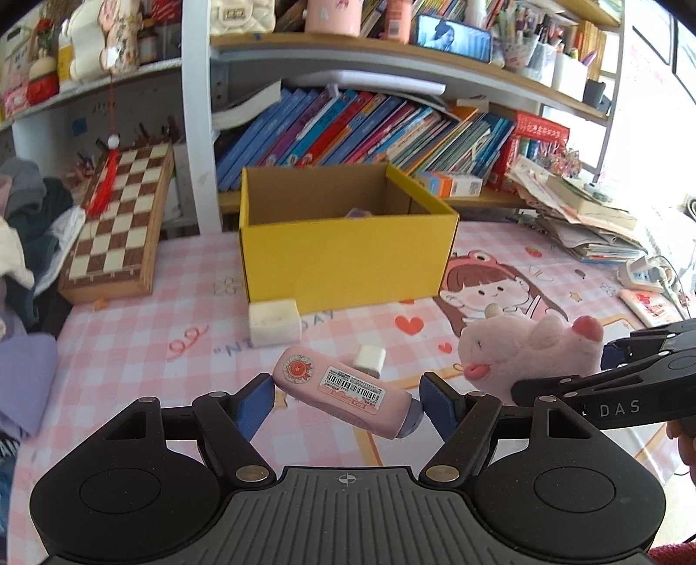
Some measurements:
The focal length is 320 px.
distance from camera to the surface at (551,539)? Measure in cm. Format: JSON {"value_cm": 3.5}
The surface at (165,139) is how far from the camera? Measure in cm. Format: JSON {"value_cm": 44.7}
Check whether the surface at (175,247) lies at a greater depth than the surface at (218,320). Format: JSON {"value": true}
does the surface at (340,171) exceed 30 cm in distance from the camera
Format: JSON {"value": true}
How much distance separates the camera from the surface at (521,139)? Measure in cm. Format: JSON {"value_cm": 67.8}
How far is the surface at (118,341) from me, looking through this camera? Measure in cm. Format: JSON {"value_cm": 30.8}
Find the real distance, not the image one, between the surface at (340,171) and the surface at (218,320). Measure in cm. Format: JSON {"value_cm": 29.2}
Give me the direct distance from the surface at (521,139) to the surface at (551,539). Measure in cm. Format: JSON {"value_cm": 88.9}
